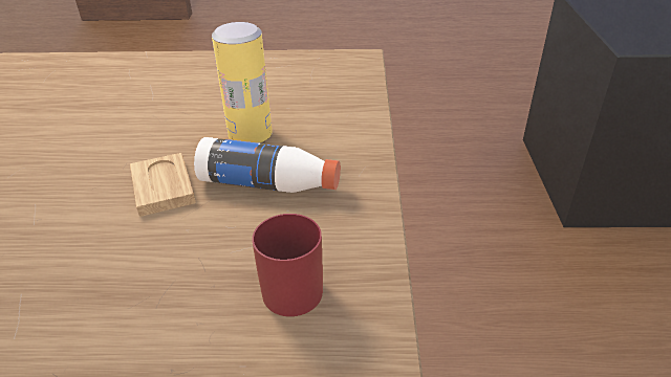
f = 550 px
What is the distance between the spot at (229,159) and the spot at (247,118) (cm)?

8.1 cm

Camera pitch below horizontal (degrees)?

38 degrees

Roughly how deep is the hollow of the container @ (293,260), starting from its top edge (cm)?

5.9 cm

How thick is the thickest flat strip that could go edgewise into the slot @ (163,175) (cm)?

2.8 cm

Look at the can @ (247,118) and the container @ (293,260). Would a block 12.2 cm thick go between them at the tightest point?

Yes

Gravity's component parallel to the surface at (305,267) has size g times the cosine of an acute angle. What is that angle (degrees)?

0 degrees

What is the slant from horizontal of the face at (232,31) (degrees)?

0 degrees

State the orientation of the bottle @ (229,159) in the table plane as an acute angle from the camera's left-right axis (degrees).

13 degrees

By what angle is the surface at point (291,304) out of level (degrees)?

88 degrees

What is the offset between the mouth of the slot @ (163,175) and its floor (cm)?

0.3 cm

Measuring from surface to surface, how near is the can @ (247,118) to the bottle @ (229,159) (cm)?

3.8 cm

